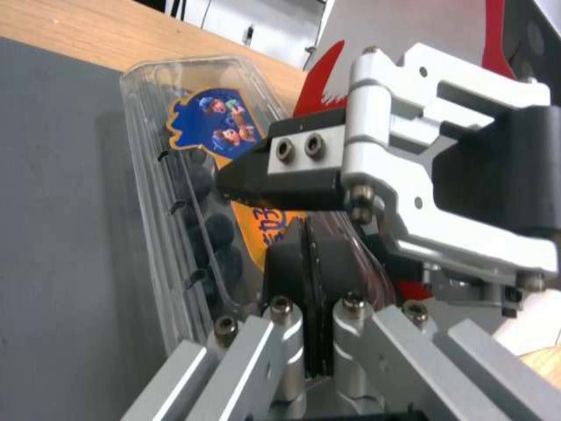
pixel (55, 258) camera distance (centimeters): 12.5
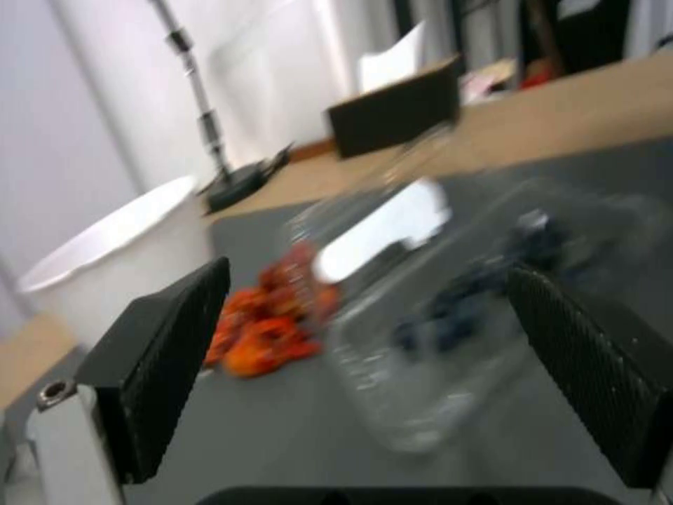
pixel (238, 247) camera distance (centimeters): 51.9
